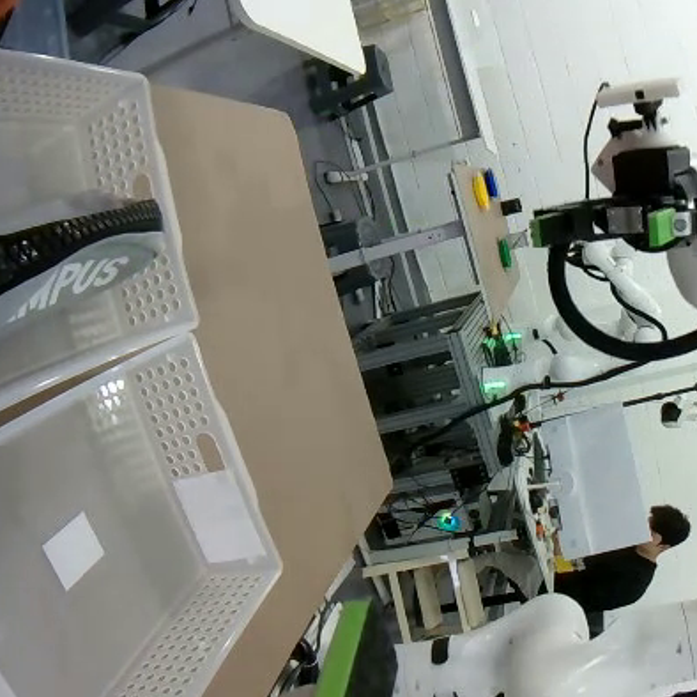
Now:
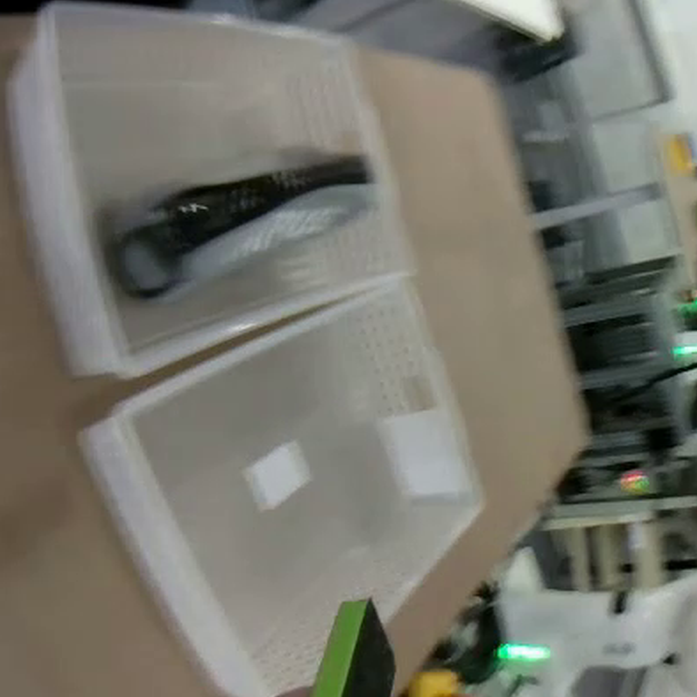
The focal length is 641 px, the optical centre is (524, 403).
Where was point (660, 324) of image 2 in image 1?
[467, 361]
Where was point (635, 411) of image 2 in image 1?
[442, 450]
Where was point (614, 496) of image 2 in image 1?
[428, 537]
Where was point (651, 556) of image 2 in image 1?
[472, 594]
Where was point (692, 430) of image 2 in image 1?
[501, 465]
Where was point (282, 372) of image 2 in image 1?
[72, 437]
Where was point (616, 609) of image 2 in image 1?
[439, 656]
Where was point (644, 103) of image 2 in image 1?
[450, 140]
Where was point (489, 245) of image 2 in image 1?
[285, 291]
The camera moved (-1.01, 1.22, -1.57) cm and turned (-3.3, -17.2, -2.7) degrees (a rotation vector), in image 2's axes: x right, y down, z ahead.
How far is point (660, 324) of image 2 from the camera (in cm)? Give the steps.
Match in image 1: (467, 361)
Lens distortion: small
With the camera's turn undone = (467, 361) rotated by (3.3, 17.2, 2.7) degrees = (665, 324)
Disparity in x = 665 - 660 = 5 px, too small to triangulate
Depth: about 280.1 cm
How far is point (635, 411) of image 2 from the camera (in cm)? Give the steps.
Match in image 1: (442, 450)
Lens distortion: small
With the camera's turn undone = (442, 450) rotated by (3.3, 17.2, 2.7) degrees = (635, 414)
Disparity in y = 414 - 411 = 3 px, too small to triangulate
Depth: about 326.6 cm
